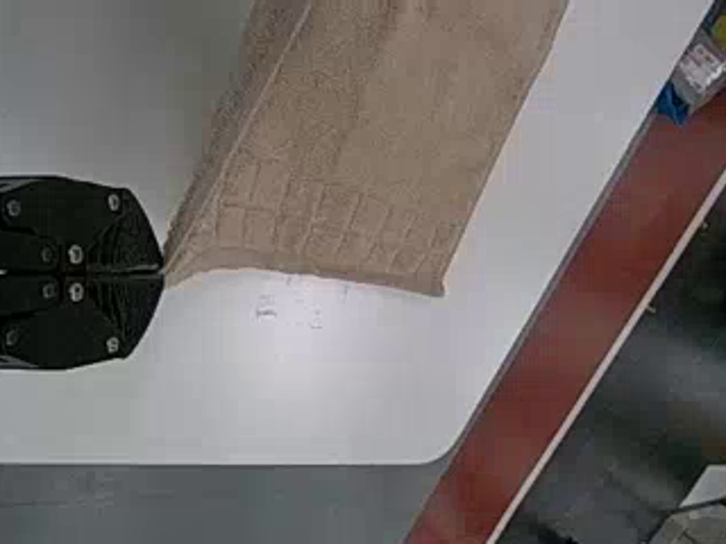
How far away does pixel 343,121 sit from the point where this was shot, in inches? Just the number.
12.3
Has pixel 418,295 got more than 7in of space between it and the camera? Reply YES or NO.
YES
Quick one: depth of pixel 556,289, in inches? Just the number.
85.5
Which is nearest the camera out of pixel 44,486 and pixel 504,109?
pixel 504,109
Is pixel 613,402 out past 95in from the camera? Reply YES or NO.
YES
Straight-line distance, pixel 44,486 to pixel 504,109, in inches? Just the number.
55.0
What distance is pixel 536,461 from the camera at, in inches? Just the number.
113.9
